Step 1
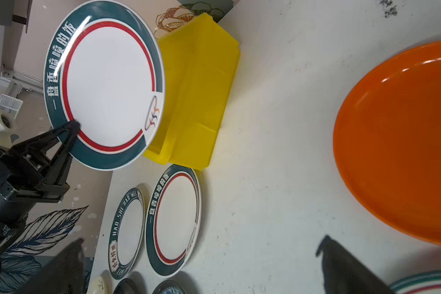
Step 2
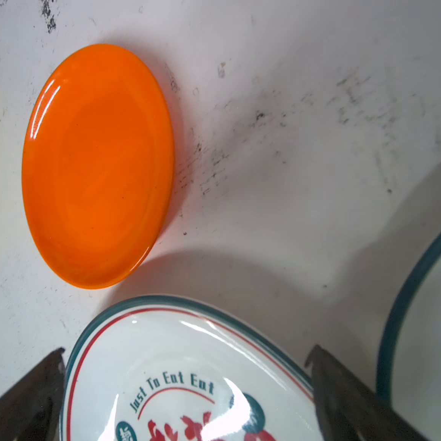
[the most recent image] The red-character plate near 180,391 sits 7.2 centimeters from the gripper's fingertips.
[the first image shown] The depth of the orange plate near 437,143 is 19.3 centimeters.
